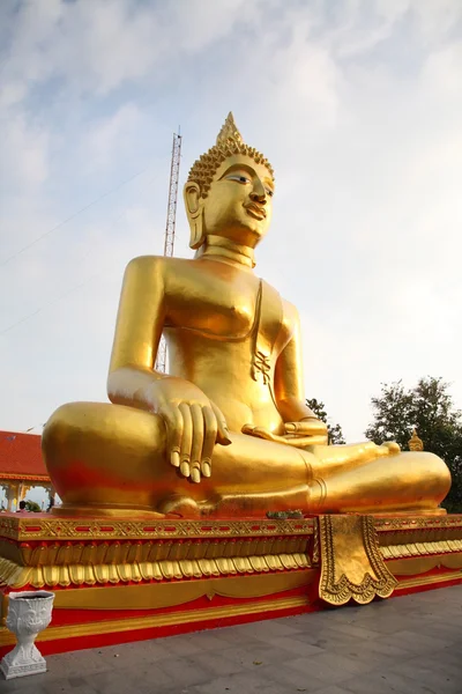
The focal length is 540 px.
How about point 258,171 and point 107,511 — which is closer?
point 107,511

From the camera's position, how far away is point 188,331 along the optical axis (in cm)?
539

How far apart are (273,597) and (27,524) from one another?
1.91 m

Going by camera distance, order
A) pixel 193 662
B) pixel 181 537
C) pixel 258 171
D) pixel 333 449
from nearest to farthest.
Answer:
pixel 193 662
pixel 181 537
pixel 333 449
pixel 258 171

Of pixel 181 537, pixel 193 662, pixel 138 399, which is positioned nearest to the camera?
pixel 193 662

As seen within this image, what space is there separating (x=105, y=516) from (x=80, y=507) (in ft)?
0.76

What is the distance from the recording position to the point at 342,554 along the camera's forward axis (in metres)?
4.28

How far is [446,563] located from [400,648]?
2639mm

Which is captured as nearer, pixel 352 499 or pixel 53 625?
pixel 53 625

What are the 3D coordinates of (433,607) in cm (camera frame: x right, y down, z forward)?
(162, 208, 427)

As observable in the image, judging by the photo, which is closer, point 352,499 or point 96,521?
point 96,521

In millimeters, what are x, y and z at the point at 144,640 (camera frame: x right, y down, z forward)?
(-502, 1709, 3129)

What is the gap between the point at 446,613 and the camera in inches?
160

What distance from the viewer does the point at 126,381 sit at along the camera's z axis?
14.7 feet

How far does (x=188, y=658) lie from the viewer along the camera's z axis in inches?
110

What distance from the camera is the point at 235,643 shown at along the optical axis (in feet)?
10.2

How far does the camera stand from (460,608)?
4.25 metres

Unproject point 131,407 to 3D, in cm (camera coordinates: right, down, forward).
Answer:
(-74, 45, 396)

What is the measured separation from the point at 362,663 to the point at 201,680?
0.88 m

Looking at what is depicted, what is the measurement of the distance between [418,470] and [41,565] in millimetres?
3798

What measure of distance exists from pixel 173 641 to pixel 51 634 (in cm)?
71

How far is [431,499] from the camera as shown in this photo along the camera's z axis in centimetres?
557

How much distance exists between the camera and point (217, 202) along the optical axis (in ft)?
19.7
